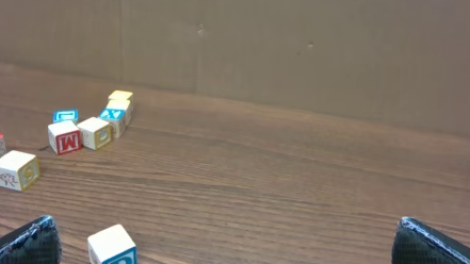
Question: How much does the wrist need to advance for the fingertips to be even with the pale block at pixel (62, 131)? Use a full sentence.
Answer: Moving straight along its axis, the tool tip reaches the level of the pale block at pixel (62, 131) after 30.7cm.

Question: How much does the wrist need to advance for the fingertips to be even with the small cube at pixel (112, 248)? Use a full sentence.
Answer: Moving straight along its axis, the tool tip reaches the level of the small cube at pixel (112, 248) after 13.3cm.

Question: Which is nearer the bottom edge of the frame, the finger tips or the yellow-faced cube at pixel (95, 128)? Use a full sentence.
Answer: The finger tips are closer to the bottom edge than the yellow-faced cube at pixel (95, 128).

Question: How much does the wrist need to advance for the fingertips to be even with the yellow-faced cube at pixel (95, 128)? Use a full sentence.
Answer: Moving straight along its axis, the tool tip reaches the level of the yellow-faced cube at pixel (95, 128) after 32.1cm.

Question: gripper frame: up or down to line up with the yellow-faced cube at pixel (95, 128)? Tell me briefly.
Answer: The gripper should go down.

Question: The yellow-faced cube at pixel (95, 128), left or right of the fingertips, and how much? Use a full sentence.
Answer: The lateral shift required before the jaws line up with the yellow-faced cube at pixel (95, 128) is 16.8cm left.

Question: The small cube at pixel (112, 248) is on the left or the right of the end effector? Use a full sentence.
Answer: In this image, the small cube at pixel (112, 248) sits on the gripper's left.

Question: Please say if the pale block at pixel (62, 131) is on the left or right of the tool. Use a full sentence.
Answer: Relative to the gripper, the pale block at pixel (62, 131) is on the left.

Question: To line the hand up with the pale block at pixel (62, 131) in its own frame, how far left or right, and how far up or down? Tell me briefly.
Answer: Move the gripper 20.4cm left and 13.3cm down.

